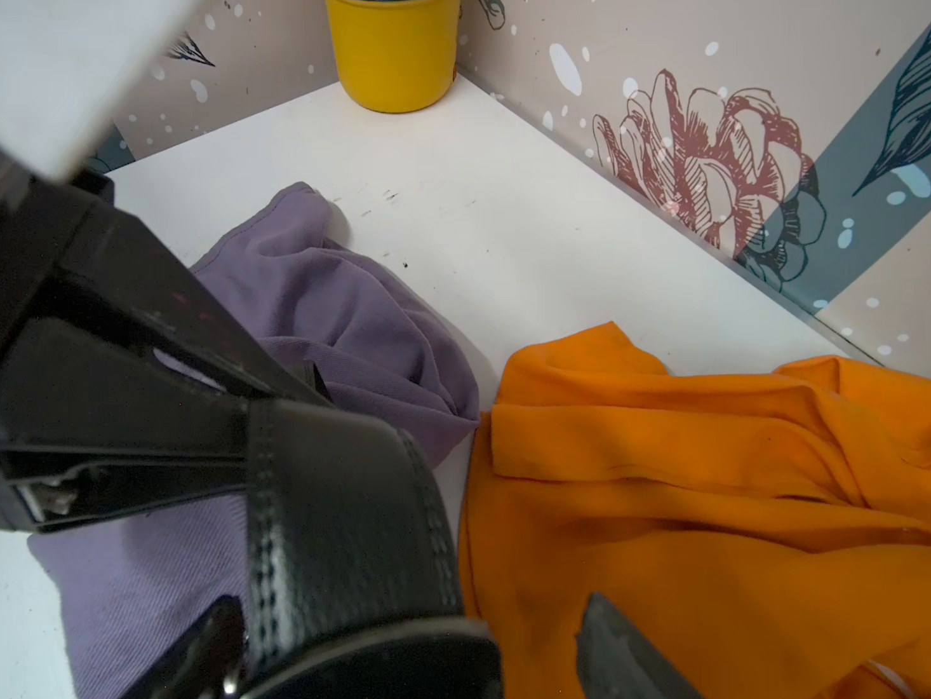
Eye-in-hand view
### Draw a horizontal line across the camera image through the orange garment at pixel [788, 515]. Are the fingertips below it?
Yes.

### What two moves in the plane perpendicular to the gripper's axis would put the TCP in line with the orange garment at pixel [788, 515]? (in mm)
Move 224 millimeters to the right and 97 millimeters down.

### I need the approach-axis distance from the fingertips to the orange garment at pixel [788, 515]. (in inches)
It's 5.2 inches.

